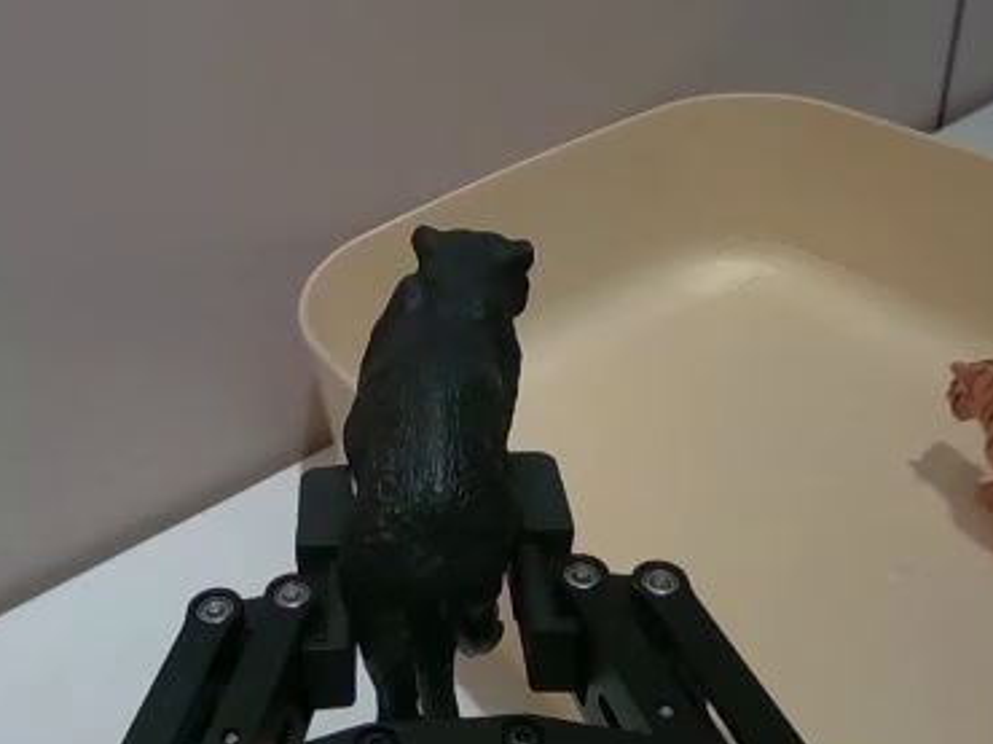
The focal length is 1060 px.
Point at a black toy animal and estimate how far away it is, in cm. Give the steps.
Location: (430, 538)
Opposite edges: (350, 469), (505, 478)
Apparent size = √((505 − 350)² + (478 − 469)²) = 155 px
Actual size ≈ 2.3 cm
Depth = focal length × actual size ÷ apparent size = 1060 × 2.3 ÷ 155 = 15.7 cm
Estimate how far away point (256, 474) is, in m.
0.388
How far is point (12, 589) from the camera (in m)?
0.343
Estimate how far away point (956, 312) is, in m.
0.400
